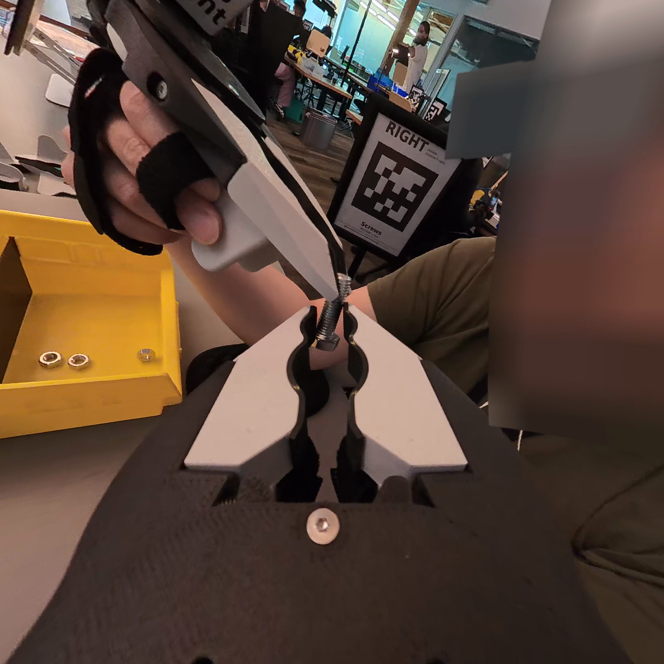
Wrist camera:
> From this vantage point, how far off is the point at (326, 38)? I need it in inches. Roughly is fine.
154 inches
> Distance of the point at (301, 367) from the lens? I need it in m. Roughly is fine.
0.11 meters
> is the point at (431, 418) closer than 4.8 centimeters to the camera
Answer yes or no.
No
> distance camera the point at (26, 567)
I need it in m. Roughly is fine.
0.21 meters
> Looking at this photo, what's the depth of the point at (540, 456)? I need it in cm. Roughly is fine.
30 centimeters
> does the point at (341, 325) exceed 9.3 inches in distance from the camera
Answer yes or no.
Yes
